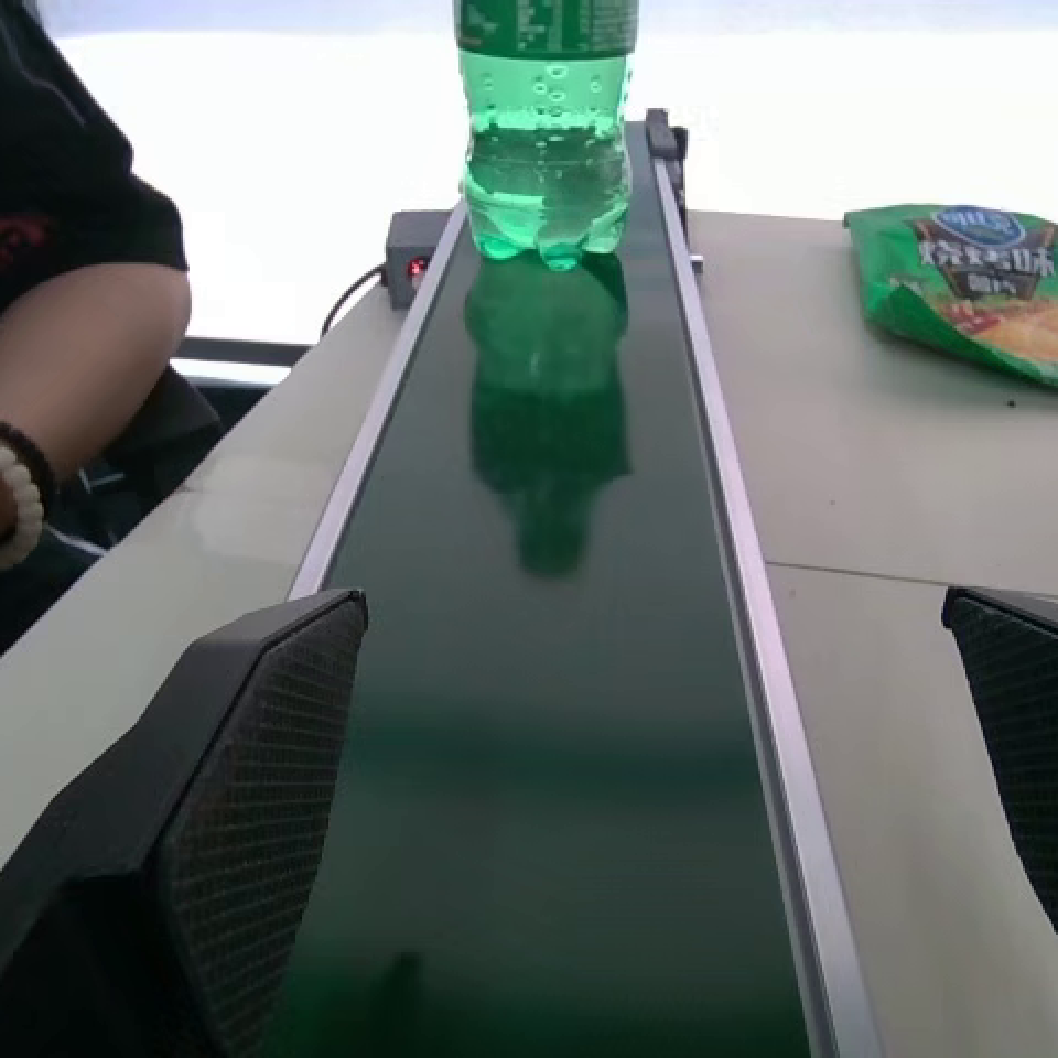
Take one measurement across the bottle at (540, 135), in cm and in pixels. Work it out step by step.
Actual size ≈ 5.0 cm
Endpoints: (472, 135), (622, 135)
Apparent size = 622 - 472 = 150 px
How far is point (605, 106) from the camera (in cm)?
28.0
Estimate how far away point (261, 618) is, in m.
0.087
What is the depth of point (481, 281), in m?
0.300
